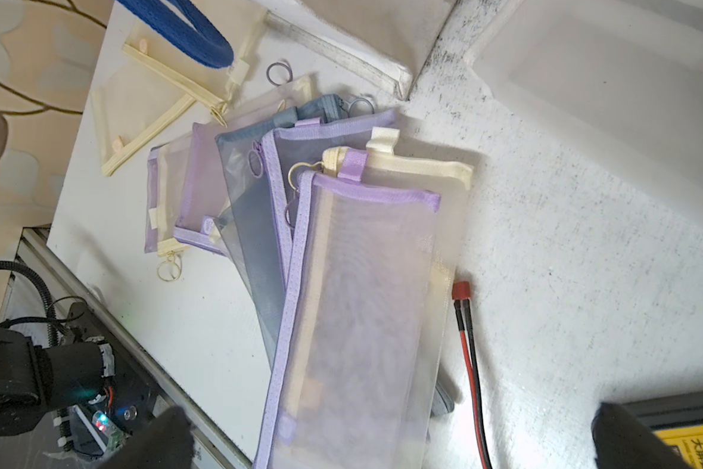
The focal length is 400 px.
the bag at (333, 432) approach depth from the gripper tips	6 in
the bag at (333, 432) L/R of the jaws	left
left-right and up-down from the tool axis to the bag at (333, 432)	left by 2 in, down by 8 in
